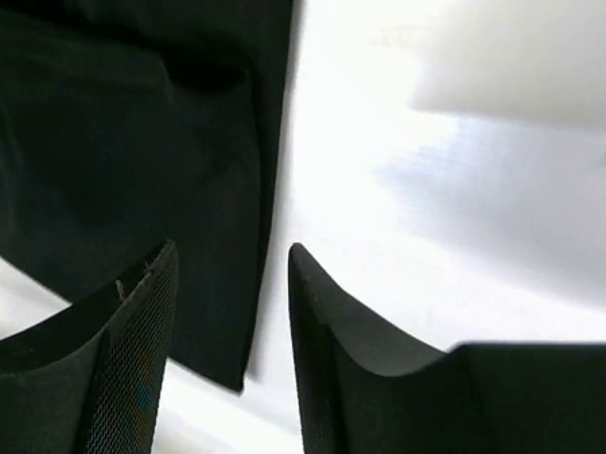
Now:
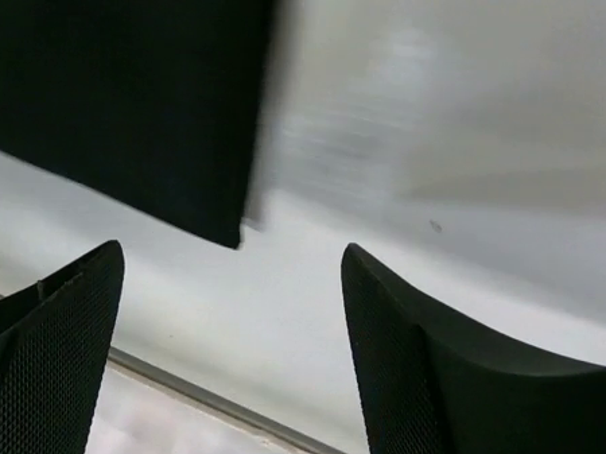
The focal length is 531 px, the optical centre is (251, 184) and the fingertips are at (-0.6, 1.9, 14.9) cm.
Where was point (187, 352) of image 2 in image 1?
out of view
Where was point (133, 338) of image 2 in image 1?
[164, 450]
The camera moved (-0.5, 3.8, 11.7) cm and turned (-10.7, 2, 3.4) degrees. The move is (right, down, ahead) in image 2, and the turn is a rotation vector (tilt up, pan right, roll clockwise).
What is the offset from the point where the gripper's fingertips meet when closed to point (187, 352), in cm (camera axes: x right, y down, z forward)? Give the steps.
Match in image 1: out of view, so can't triangulate
Estimated depth ≈ 30.4 cm
Right of the camera = (x − centre x) × depth ÷ focal length = (187 − 251) × 30.4 ÷ 531 = -3.7 cm
Down from the camera = (y − centre y) × depth ÷ focal length = (352 − 184) × 30.4 ÷ 531 = 9.6 cm
From the fingertips = (right, down, depth) − fingertips = (-3.7, 9.6, 30.4) − (-0.6, 1.9, 14.9) = (-3.1, 7.7, 15.5) cm
Is that point where the fingertips would close? no
